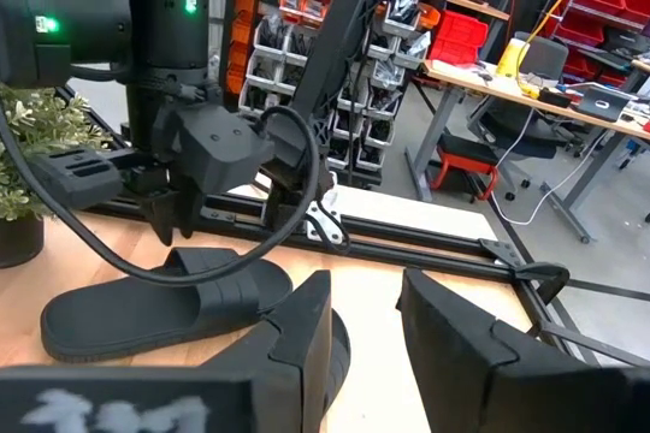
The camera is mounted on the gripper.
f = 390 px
1. vertical offset of the black slide at (123, 318) from the tool axis in the end effector's frame? Reply in plain English.
Go 6.3 inches down.
2. After going 4 inches forward, am I still short of the black slide at (123, 318)? (Y/N)
Y
3. how much left or right till im lined up with the black slide at (123, 318)
Reply in plain English.
8.0 inches to the left, roughly.
